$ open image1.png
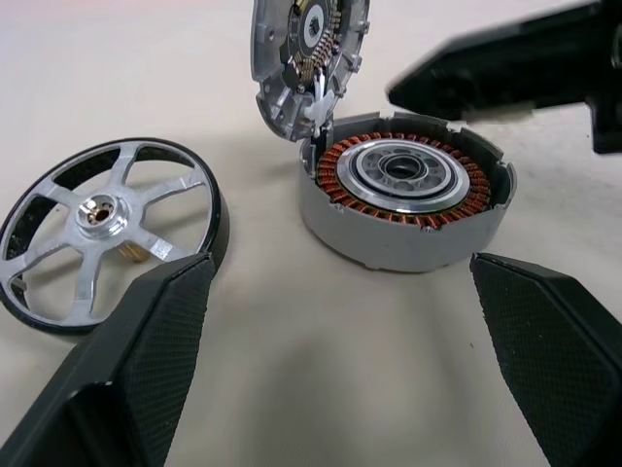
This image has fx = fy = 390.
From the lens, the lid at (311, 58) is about sixteen centimetres away.
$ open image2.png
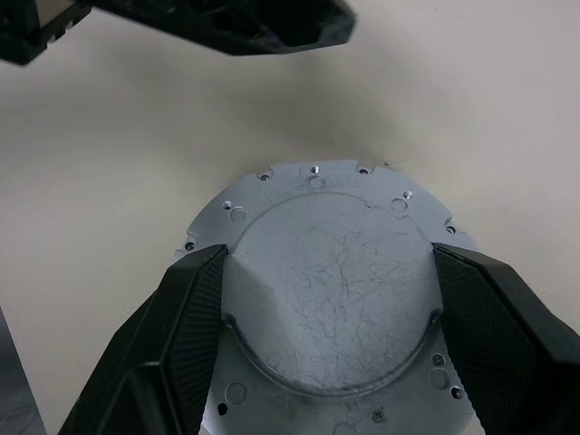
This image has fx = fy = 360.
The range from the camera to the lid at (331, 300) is nine centimetres.
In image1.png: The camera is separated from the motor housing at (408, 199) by sixteen centimetres.
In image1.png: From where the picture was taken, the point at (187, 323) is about eight centimetres away.
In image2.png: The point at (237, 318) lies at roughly nine centimetres from the camera.
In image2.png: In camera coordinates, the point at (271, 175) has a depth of eleven centimetres.
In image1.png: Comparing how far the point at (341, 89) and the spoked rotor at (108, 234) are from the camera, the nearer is the spoked rotor at (108, 234).
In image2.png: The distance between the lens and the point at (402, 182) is eleven centimetres.
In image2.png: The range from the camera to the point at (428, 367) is eight centimetres.
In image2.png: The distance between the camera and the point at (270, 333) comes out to nine centimetres.
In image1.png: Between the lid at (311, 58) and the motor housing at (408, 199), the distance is seven centimetres.
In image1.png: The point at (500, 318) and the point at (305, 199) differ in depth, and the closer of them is the point at (500, 318).
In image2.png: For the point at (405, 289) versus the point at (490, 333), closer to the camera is the point at (490, 333).
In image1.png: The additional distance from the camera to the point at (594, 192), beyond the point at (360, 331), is six centimetres.
